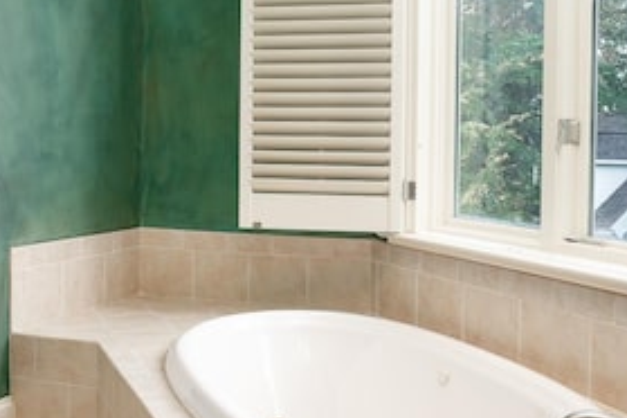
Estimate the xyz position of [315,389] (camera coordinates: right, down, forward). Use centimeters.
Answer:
(1, 56, 238)

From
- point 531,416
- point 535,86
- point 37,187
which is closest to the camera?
point 531,416

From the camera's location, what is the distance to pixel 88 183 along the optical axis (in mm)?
2800

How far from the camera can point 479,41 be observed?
241cm

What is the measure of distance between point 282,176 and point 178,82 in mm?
667

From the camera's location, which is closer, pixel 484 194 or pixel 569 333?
pixel 569 333

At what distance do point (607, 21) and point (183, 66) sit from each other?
1.65 metres

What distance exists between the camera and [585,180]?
6.60 ft

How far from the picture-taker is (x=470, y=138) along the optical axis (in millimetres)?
2472

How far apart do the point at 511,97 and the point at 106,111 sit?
151cm

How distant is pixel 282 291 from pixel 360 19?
1.05 m

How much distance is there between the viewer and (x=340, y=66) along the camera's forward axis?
2.55 m

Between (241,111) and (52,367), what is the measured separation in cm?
106

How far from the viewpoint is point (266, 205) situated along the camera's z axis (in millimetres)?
2671

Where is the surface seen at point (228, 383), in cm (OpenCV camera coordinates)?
(-25, 51, 225)

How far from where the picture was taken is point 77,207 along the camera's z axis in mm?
2750

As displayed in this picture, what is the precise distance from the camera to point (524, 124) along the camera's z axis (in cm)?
222

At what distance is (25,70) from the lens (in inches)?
97.5

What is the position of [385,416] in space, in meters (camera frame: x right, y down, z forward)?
(0.21, 0.60, 2.22)

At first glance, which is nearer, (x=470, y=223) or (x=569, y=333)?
(x=569, y=333)

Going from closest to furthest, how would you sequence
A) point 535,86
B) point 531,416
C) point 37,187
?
point 531,416 < point 535,86 < point 37,187

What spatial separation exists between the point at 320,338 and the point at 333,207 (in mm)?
448
